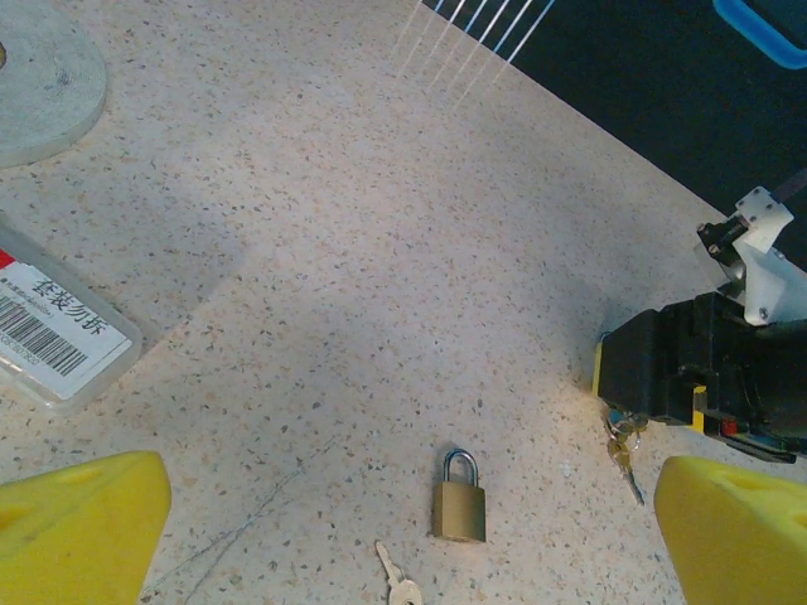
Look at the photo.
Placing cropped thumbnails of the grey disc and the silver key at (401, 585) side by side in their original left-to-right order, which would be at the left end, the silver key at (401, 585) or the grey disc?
the grey disc

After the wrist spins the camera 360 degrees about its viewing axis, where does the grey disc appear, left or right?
left

